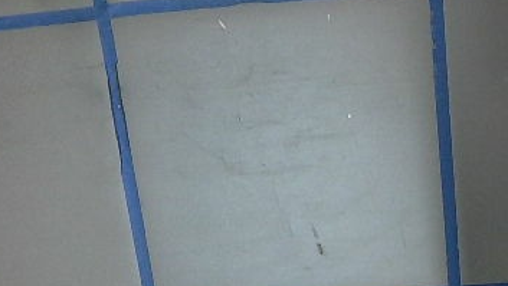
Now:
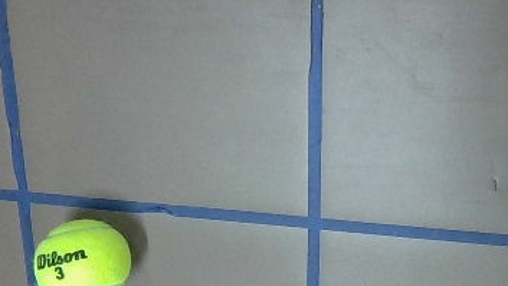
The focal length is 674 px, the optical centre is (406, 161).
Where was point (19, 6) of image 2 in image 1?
out of view
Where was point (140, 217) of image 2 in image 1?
out of view
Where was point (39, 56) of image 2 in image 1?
out of view
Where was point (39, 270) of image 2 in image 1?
out of view
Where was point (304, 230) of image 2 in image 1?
out of view
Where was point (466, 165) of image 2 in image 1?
[290, 235]
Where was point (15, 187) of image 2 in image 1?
out of view
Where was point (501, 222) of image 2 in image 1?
[334, 283]
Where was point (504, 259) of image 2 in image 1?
out of view
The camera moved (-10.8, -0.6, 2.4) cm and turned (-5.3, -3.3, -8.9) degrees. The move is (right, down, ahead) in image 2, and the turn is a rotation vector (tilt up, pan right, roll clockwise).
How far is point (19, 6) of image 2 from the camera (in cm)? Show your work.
Same point in image 1: out of view, so can't triangulate
Estimated depth ≈ 49.4 cm
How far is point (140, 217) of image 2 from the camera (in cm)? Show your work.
Same point in image 1: out of view, so can't triangulate
Estimated depth ≈ 53.9 cm
